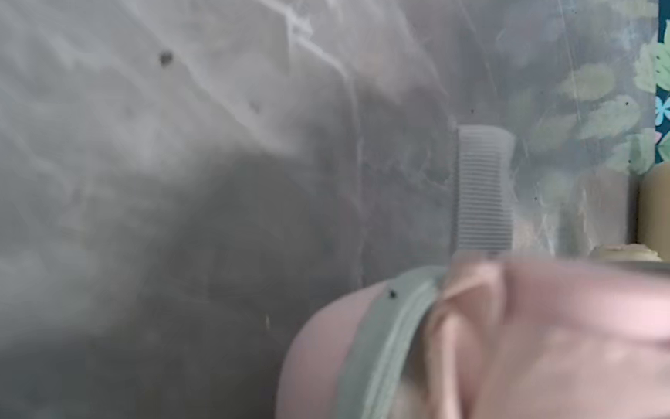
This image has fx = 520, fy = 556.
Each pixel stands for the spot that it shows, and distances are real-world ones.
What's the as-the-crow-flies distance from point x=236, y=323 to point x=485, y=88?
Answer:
0.153 metres
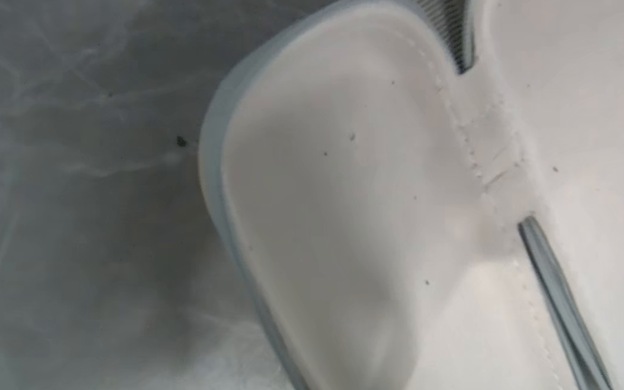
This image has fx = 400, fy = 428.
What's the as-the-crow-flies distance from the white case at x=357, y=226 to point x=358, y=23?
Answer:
0.051 metres
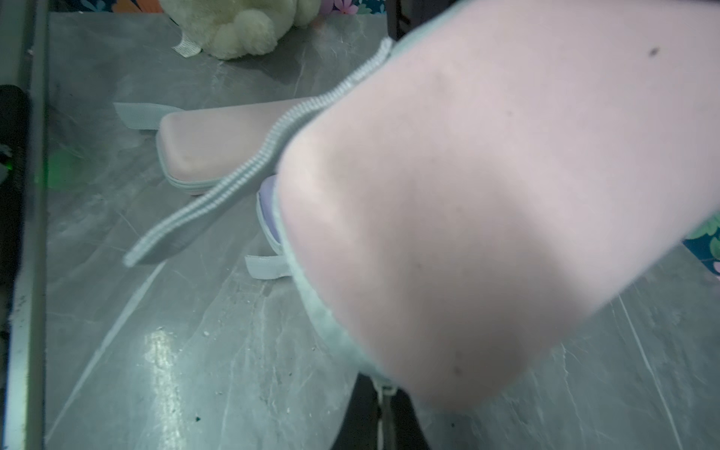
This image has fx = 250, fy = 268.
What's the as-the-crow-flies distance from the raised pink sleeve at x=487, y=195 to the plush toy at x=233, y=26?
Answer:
0.396 metres
